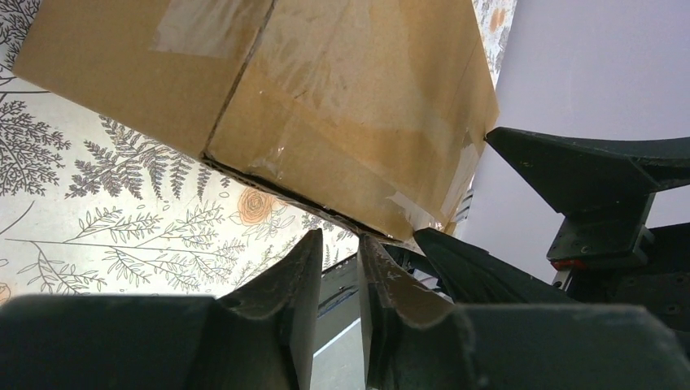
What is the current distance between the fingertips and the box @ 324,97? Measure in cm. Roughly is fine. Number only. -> 7
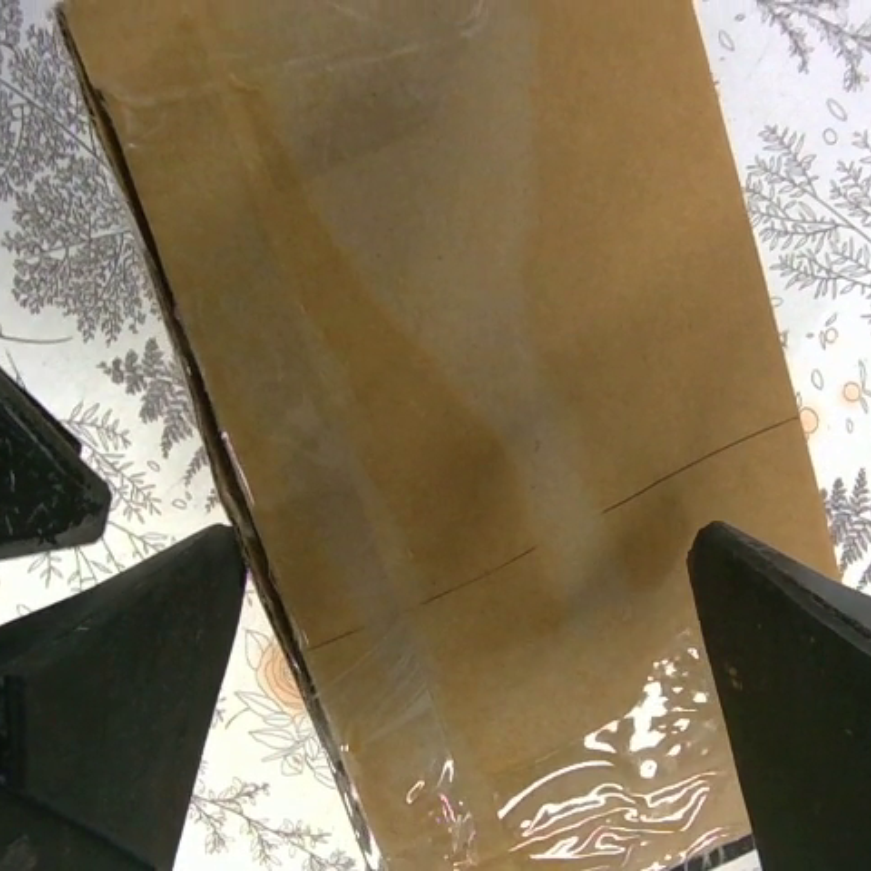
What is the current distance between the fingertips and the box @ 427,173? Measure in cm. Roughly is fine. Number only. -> 7
